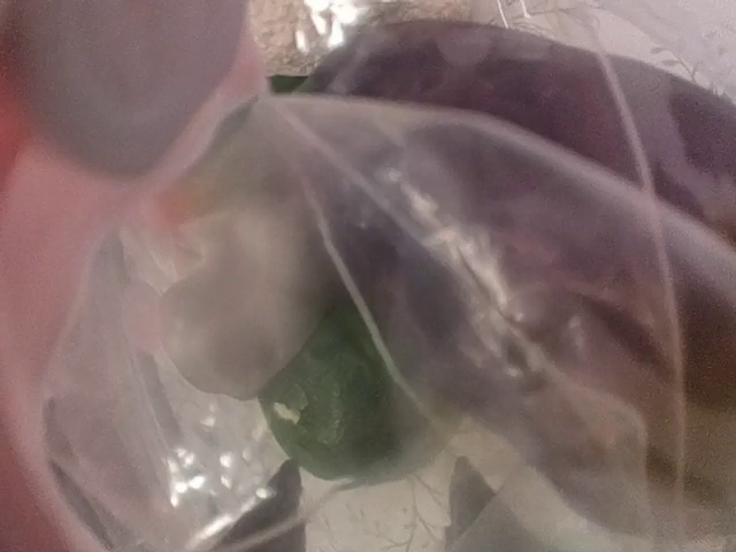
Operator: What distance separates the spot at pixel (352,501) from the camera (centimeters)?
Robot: 17.2 centimeters.
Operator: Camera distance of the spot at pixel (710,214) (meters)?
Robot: 0.084 meters.
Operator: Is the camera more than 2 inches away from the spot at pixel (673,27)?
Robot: Yes.
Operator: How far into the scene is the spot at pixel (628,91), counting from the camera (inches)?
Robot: 3.9 inches.
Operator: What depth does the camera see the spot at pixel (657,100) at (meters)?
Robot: 0.095 meters.
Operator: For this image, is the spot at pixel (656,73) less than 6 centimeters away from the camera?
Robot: No.
